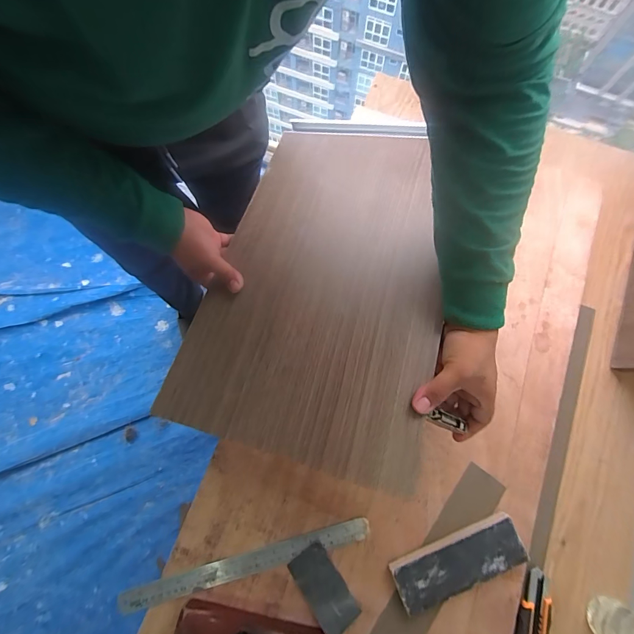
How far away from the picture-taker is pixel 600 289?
562 millimetres

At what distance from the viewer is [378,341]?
1.331ft

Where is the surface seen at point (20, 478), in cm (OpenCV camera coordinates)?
(-93.1, 50.8, 107.0)

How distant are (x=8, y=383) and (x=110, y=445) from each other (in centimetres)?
40.5

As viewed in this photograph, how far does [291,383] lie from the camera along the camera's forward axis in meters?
0.404

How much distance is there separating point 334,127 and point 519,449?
0.604 meters

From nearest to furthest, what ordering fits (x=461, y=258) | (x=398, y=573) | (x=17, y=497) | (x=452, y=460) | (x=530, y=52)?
(x=530, y=52) → (x=461, y=258) → (x=398, y=573) → (x=452, y=460) → (x=17, y=497)

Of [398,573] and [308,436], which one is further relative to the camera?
[398,573]

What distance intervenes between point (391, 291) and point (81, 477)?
3.899 ft

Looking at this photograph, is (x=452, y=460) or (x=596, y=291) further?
(x=596, y=291)

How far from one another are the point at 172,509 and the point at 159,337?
550 millimetres

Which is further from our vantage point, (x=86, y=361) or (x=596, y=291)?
(x=86, y=361)

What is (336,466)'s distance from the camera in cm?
35.9

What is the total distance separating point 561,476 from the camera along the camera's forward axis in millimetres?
499

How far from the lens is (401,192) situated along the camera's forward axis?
0.502m

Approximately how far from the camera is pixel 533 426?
0.502m

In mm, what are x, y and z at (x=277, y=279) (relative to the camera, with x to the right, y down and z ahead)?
(-54, -52, 469)

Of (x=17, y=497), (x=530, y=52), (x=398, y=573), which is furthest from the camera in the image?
(x=17, y=497)

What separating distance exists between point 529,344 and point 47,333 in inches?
54.74

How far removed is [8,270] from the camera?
119.2 centimetres

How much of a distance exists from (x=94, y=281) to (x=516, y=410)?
1.273 metres

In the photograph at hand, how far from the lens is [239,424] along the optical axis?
393 millimetres

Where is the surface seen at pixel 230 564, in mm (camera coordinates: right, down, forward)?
(-116, 332, 456)
